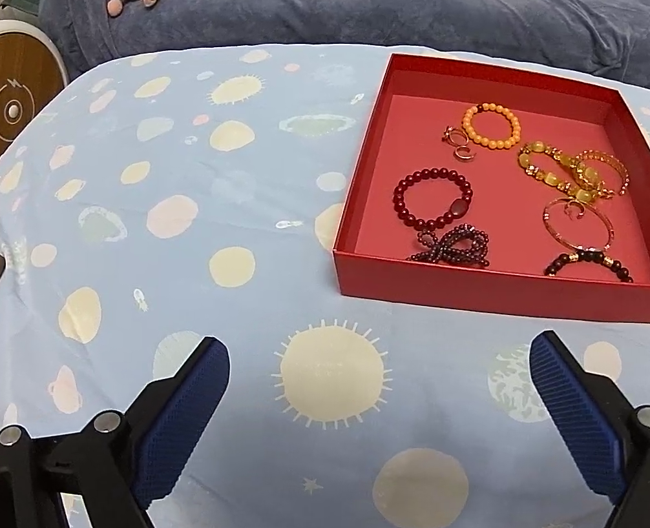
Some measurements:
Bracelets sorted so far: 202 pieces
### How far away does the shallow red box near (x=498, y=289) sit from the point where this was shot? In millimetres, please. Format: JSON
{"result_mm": 213}

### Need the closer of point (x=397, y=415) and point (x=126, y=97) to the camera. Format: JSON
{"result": "point (x=397, y=415)"}

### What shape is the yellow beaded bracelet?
A round ring

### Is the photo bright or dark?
The photo is bright and evenly lit.

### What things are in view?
Bracelets, earrings or rings, an open box, patterned cloth, grey plush fabric, gripper jaws

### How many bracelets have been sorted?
So far, 202 pieces have been sorted.

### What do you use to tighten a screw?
A screwdriver

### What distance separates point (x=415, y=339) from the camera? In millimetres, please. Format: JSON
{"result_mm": 237}

